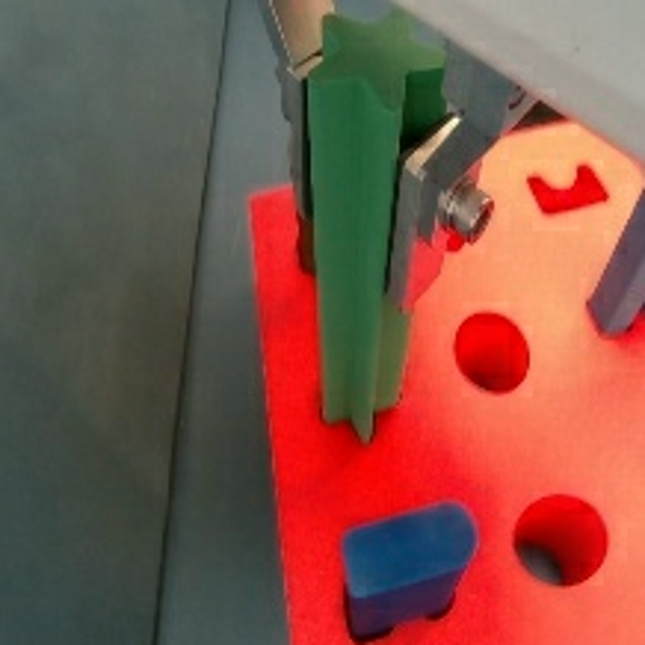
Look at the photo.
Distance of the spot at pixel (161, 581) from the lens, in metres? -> I'd say 0.230 metres.
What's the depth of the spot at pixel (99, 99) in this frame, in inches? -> 12.0 inches, roughly.
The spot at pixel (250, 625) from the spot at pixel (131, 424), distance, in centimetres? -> My estimate is 9.7 centimetres.
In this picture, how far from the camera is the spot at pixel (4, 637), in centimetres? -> Somewhere near 17.6 centimetres.
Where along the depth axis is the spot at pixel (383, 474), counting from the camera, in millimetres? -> I'd say 197 millimetres.
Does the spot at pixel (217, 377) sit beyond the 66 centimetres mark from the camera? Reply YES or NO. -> NO
